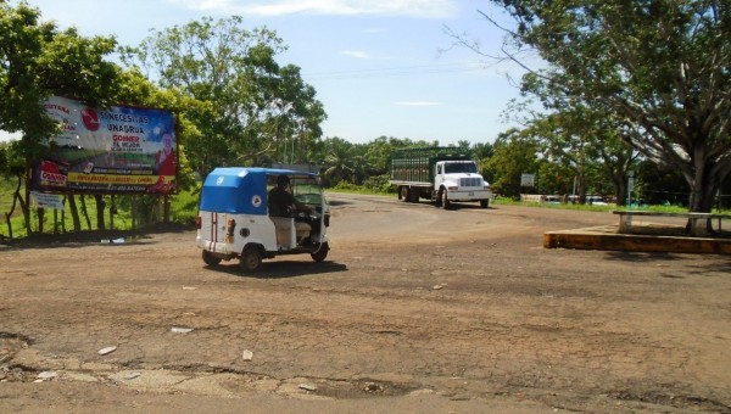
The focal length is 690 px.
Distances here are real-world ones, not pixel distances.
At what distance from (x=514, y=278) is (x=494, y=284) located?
79 cm

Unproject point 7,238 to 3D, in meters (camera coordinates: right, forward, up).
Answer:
(-9.85, 18.91, -0.86)

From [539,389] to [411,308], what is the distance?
3.15 m

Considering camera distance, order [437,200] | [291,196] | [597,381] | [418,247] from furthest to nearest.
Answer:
[437,200]
[418,247]
[291,196]
[597,381]

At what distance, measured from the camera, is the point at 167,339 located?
7.27 metres

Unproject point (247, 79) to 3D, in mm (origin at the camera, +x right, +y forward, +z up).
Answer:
(-7010, 40906, 7591)

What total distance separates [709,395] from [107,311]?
6.66m

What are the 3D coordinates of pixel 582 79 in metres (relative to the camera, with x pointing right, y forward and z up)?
(5.47, 17.27, 3.20)

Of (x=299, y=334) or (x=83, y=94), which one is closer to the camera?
(x=299, y=334)

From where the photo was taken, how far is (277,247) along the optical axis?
12.1 meters

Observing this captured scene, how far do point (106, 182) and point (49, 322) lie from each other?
43.2 feet

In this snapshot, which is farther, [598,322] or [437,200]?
[437,200]

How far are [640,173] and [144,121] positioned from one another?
41.5m

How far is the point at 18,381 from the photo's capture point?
5973 millimetres

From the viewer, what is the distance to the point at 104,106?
1981cm

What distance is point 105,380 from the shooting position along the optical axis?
19.7ft

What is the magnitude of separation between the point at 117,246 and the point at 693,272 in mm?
12673

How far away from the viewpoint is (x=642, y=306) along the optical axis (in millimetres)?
9227

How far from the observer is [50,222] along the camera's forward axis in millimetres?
32219

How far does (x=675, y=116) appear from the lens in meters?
16.7

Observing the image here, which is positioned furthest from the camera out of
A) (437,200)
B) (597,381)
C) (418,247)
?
(437,200)

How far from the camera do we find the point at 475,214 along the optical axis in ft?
90.5

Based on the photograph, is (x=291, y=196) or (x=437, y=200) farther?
(x=437, y=200)
